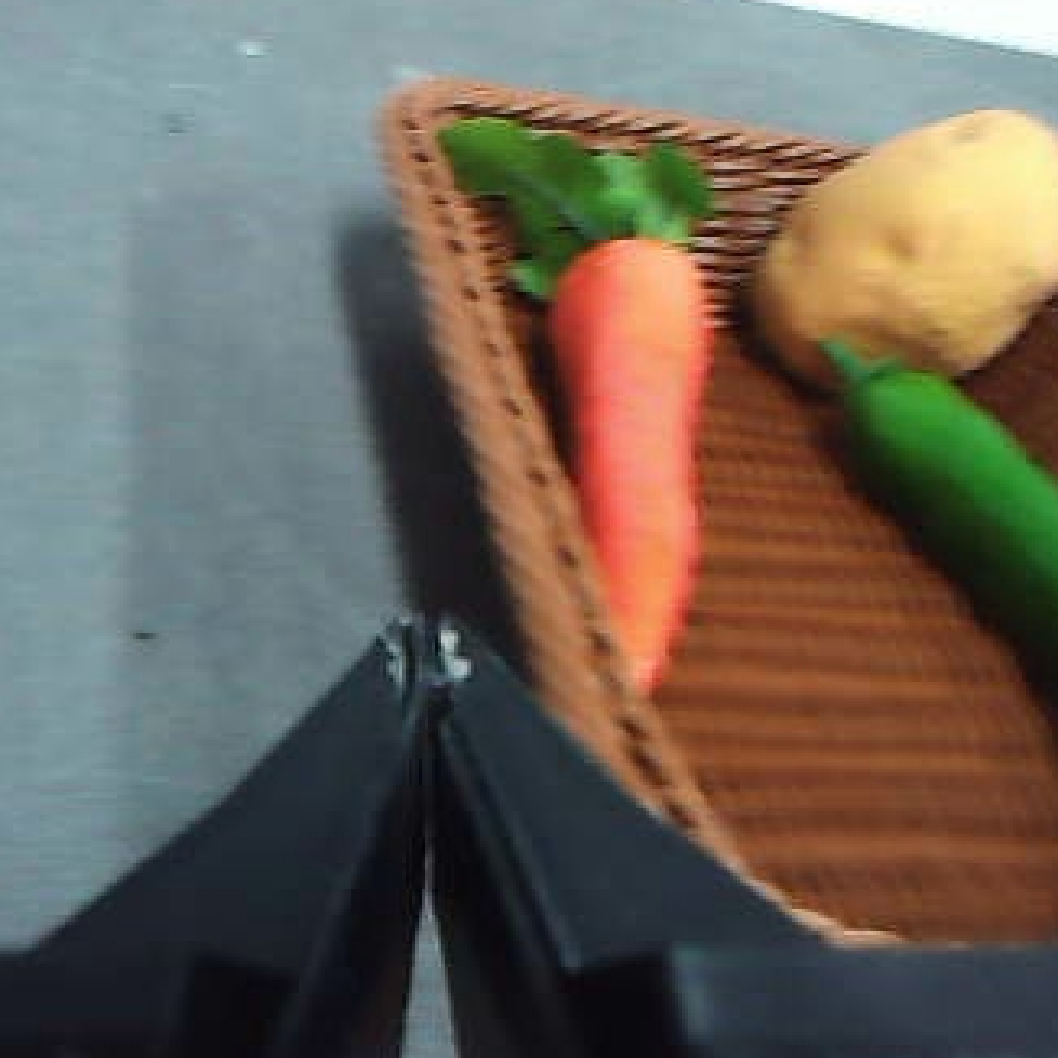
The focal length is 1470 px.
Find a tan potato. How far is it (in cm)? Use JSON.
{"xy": [923, 241], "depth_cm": 37.6}
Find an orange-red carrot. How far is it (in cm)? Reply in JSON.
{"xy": [631, 420], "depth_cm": 32.4}
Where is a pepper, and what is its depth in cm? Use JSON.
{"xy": [1036, 582], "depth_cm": 32.8}
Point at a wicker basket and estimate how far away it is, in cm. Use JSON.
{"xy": [485, 436], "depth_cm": 27.1}
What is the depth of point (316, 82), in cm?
54.9
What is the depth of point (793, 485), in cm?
37.5
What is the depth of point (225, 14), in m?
0.586
